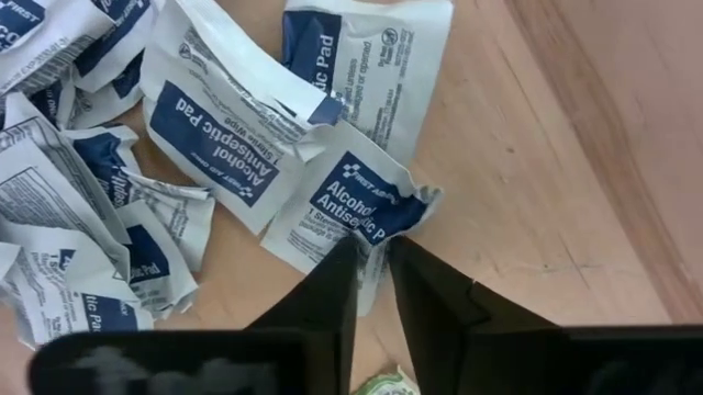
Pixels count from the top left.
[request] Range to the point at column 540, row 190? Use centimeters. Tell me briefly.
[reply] Maybe 9.9 cm.
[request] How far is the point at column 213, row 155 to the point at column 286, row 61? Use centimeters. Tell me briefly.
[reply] Looks like 3.2 cm.
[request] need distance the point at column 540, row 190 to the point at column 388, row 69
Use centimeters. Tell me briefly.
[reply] About 5.4 cm apart.
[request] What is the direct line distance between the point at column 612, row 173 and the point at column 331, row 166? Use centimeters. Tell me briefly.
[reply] Roughly 7.6 cm.
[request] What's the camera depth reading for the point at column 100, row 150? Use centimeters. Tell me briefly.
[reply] Close to 9.8 cm.
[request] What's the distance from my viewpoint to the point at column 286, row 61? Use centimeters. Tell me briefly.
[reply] Depth: 9.6 cm.
